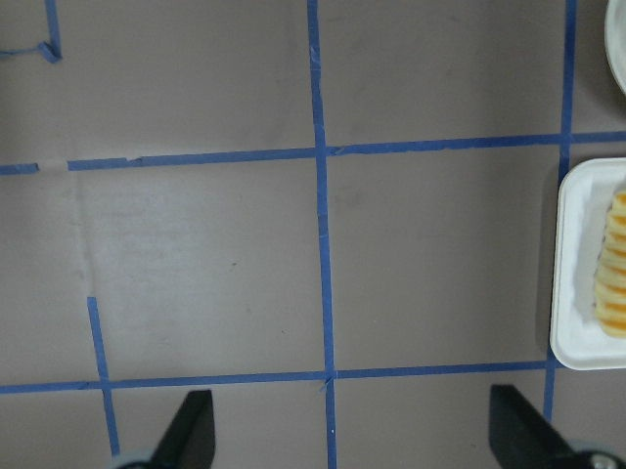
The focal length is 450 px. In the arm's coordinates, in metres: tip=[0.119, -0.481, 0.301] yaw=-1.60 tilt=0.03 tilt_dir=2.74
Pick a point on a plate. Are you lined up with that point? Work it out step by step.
Plate: at (581, 346)
Going straight down, the gripper lands at: (330, 249)
Gap right in the image ≈ 0.263 m
Gap up in the image ≈ -0.109 m
Image right, in the arm's axes = (cos(yaw), sin(yaw)) = (cos(-1.60), sin(-1.60)) = (-0.029, -1.000)
Image up, in the arm's axes = (-sin(yaw), cos(yaw)) = (1.000, -0.029)
Move = gap right · image right + gap up · image up = 0.263 · (-0.029, -1.000) + (-0.109) · (1.000, -0.029) = (-0.117, -0.260) m
Goal = tip + move = (0.119, -0.481) + (-0.117, -0.260) = (0.002, -0.741) m
Length of the move = √((-0.117)² + (-0.260)²) = 0.285 m
Lined up (within 0.02 m)? 0.285 ≥ 0.02, so no
